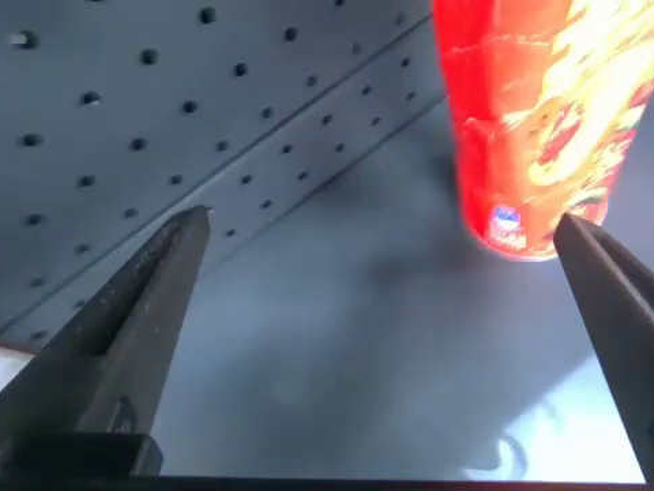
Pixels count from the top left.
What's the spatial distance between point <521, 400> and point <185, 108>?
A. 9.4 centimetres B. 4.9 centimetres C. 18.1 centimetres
C
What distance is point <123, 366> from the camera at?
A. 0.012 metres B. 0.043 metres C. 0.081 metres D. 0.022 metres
C
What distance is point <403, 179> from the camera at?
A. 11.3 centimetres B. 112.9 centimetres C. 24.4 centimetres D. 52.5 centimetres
C
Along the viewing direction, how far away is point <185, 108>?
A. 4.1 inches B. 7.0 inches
B
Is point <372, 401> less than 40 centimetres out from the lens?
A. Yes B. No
A
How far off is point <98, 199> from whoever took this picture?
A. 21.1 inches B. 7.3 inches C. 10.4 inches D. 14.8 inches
B
